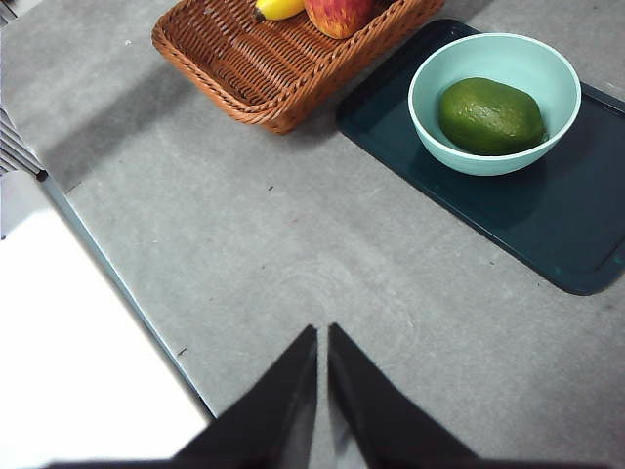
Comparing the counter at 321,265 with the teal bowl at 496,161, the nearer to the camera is the teal bowl.
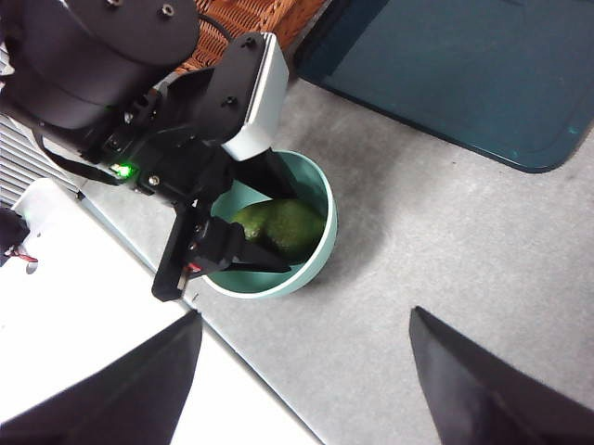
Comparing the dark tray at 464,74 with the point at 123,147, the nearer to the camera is the point at 123,147.
